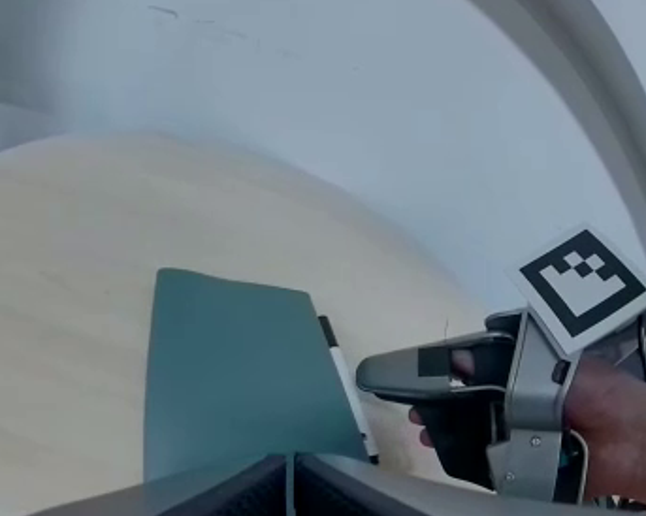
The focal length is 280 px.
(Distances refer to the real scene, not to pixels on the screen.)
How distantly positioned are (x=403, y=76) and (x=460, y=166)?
291 mm

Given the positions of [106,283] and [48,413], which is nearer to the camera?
[48,413]

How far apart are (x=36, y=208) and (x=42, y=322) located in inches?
6.54

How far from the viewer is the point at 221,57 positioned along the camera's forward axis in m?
0.620

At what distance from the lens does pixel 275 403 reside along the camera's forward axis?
18.7 centimetres

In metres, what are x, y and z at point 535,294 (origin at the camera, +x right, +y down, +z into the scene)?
(0.122, 0.016, 0.144)

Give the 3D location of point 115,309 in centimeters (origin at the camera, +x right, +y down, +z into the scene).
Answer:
(-16.4, 3.6, 18.9)

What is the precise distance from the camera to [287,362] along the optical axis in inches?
8.84

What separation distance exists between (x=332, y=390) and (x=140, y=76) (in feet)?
2.784

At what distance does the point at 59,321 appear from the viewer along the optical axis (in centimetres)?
15.5

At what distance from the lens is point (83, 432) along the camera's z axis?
111 mm

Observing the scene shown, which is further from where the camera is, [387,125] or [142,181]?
[387,125]

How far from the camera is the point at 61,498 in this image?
0.254 feet

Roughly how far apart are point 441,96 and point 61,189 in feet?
2.686

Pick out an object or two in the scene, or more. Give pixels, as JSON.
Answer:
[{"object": "curved white wall", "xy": [347, 27]}]

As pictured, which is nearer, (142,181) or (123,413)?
(123,413)

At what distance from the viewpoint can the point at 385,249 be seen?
59.3 cm

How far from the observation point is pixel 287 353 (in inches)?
9.17
